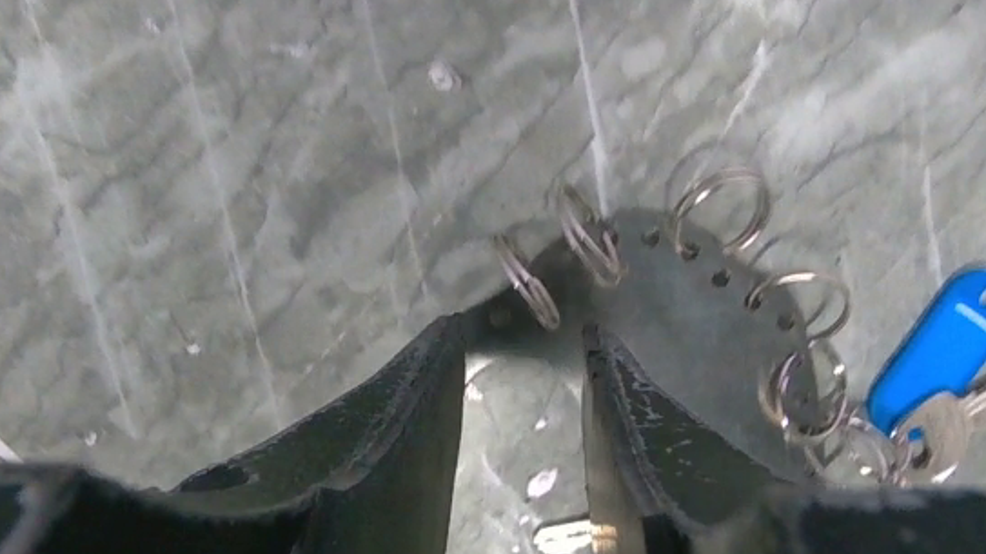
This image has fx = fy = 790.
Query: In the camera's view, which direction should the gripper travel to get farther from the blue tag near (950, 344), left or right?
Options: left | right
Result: left
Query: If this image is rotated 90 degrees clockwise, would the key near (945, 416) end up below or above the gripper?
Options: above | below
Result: below
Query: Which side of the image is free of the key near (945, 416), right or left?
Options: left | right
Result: left
